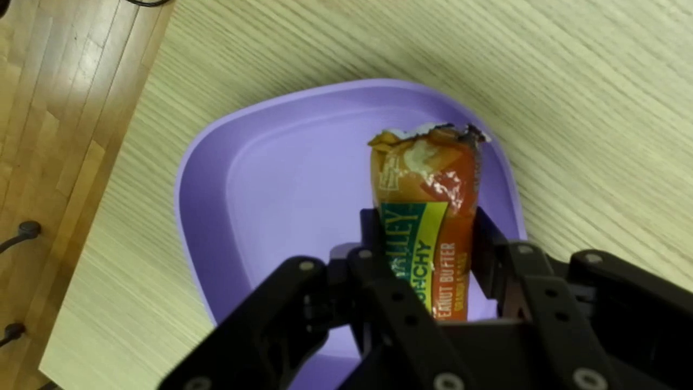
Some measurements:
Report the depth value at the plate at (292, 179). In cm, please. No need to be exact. That's 23 cm.
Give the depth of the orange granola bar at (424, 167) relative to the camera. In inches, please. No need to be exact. 6 in or so.
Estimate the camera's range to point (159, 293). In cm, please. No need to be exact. Roughly 29 cm from the viewpoint.
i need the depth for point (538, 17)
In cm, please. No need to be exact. Around 17 cm.
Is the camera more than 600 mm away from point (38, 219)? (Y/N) Y.
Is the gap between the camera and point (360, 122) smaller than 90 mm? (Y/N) N.
